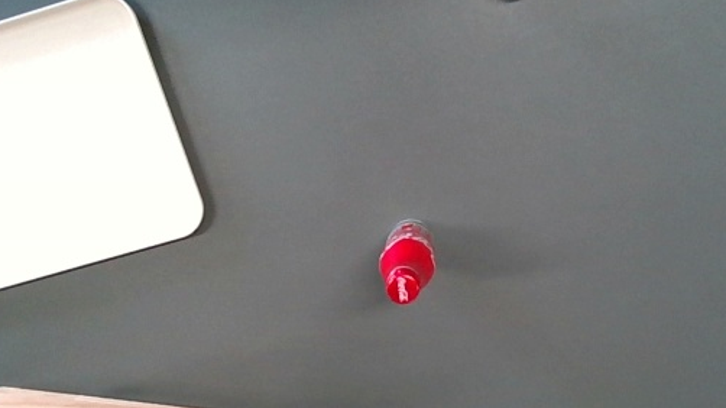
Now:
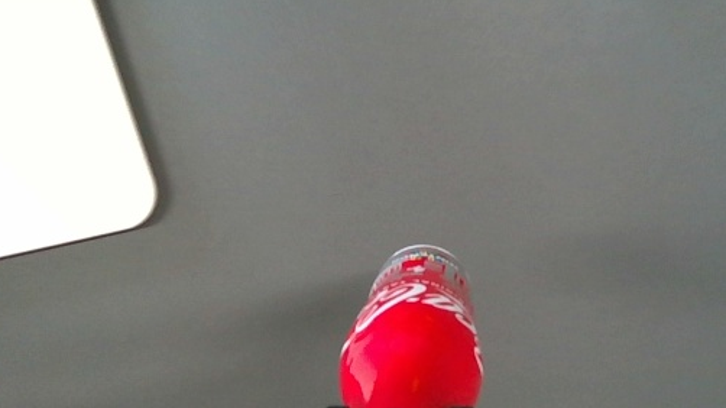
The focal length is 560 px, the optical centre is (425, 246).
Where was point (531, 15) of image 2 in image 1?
[483, 56]
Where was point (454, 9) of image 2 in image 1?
[424, 56]
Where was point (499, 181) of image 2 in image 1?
[468, 186]
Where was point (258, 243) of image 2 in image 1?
[282, 245]
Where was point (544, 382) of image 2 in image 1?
[516, 348]
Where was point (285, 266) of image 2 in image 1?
[304, 262]
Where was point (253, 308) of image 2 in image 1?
[281, 297]
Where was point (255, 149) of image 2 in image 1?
[277, 172]
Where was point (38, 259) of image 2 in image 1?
[116, 265]
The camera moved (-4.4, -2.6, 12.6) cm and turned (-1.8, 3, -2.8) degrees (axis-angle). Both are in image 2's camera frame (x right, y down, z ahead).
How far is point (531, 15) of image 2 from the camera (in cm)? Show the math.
Match in image 1: (483, 56)
Lens distortion: small
Corrected for the turn = (483, 56) rotated by (1.8, -3, 2.8) degrees = (464, 39)
Parallax in x = 464 - 531 = -67 px
Pixels from centre = 464 - 425 = 39 px
Depth = (focal length * move right - pixels from centre * move ahead) / parallax = (560 * (-4.4) - 39 * 12.6) / (-67) = (-2464 - 491.4) / (-67) = -2955.4 / (-67) = 44.1 cm
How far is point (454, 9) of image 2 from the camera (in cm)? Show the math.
Match in image 1: (424, 56)
Lens distortion: small
Corrected for the turn = (424, 56) rotated by (1.8, -3, 2.8) degrees = (404, 35)
Parallax in x = 404 - 454 = -50 px
Pixels from centre = 404 - 425 = -21 px
Depth = (focal length * move right - pixels from centre * move ahead) / parallax = (560 * (-4.4) - (-21) * 12.6) / (-50) = (-2464 - (-264.6)) / (-50) = -2199.4 / (-50) = 44.0 cm
